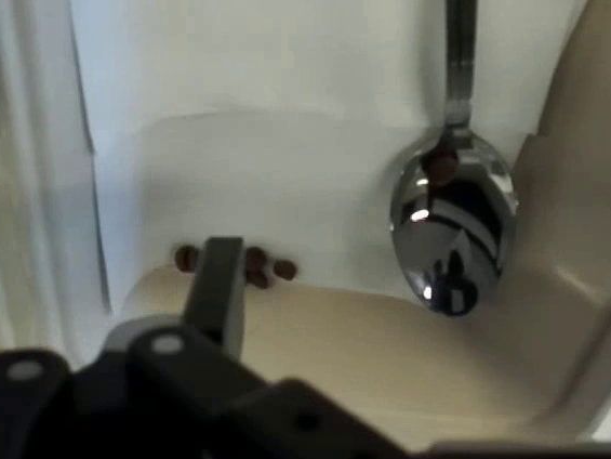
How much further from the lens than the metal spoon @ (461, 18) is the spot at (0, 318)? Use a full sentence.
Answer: In this image, the spot at (0, 318) is behind the metal spoon @ (461, 18) by roughly 0.032 m.
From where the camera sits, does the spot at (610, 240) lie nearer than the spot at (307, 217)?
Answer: Yes.
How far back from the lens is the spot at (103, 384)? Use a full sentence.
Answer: Relative to the camera, the spot at (103, 384) sits at a depth of 0.114 m.
